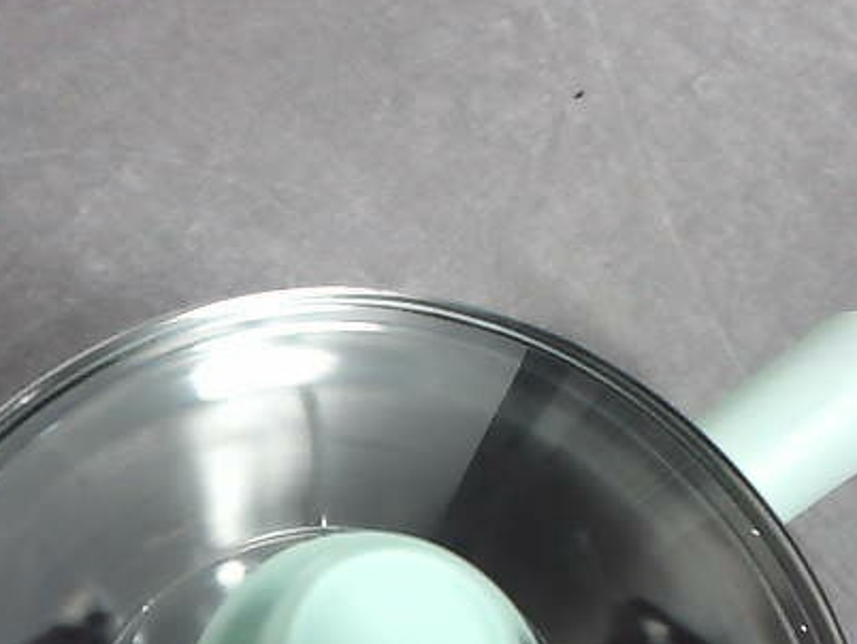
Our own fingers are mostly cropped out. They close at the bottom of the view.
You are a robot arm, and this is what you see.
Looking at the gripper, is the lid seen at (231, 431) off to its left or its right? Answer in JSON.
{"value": "left"}

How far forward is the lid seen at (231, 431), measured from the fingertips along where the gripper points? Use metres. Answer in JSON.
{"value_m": 0.060}

